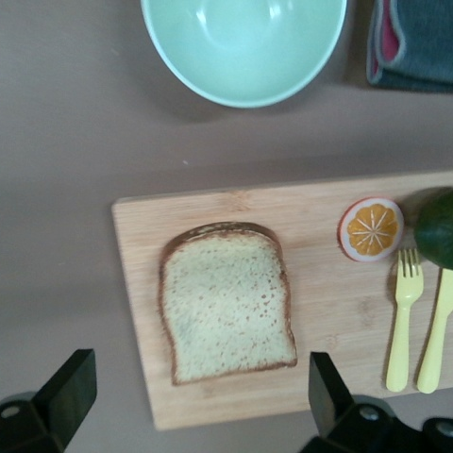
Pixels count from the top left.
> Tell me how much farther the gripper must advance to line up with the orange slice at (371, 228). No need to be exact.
For the fingertips to be even with the orange slice at (371, 228), the arm must advance 15 cm.
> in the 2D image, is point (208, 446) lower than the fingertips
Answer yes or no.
Yes.
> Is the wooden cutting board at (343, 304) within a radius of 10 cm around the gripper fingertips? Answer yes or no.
no
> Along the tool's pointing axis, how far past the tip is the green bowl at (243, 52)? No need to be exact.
For the fingertips to be even with the green bowl at (243, 52), the arm must advance 12 cm.
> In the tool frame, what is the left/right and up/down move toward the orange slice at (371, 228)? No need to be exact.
The sideways and vertical offset from the gripper's axis to the orange slice at (371, 228) is 13 cm to the right and 4 cm up.
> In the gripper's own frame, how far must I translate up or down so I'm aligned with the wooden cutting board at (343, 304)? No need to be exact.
The up/down move of the end effector in its own frame that lines it up with the wooden cutting board at (343, 304) is 3 cm down.
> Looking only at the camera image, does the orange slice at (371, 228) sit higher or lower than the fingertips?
The orange slice at (371, 228) is higher in the camera image.
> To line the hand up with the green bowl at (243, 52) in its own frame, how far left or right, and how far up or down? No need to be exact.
To center the green bowl at (243, 52) on the tool axis, the gripper moves 2 cm to the right and 17 cm up.
